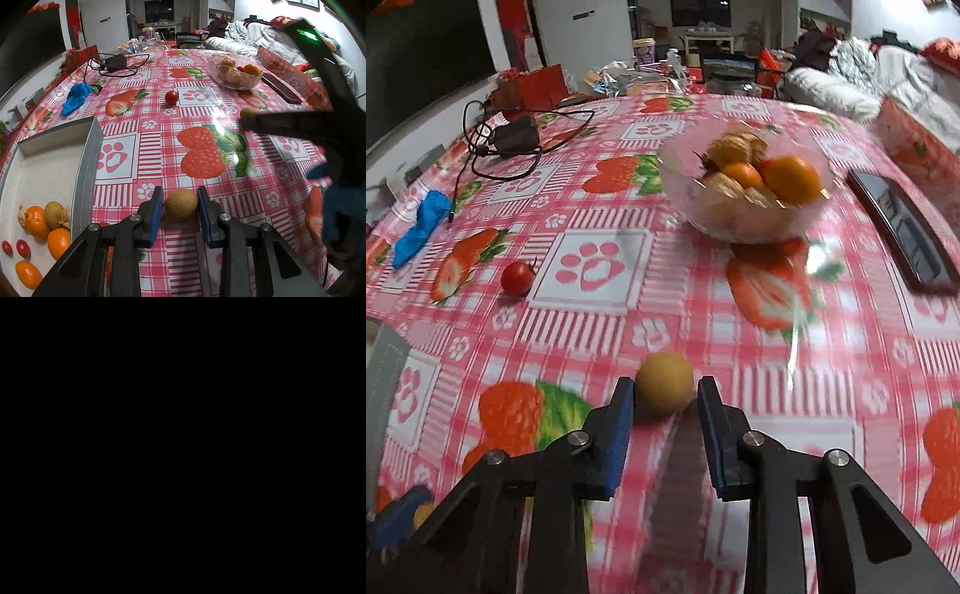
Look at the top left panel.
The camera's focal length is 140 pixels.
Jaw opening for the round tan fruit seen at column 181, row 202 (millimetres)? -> Approximately 27 mm.
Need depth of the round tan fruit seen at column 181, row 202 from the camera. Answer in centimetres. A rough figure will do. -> Around 10 cm.
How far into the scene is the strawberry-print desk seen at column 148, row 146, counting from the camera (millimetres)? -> Roughly 160 mm from the viewpoint.
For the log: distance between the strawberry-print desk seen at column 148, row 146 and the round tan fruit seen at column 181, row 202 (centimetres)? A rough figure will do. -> About 8 cm.
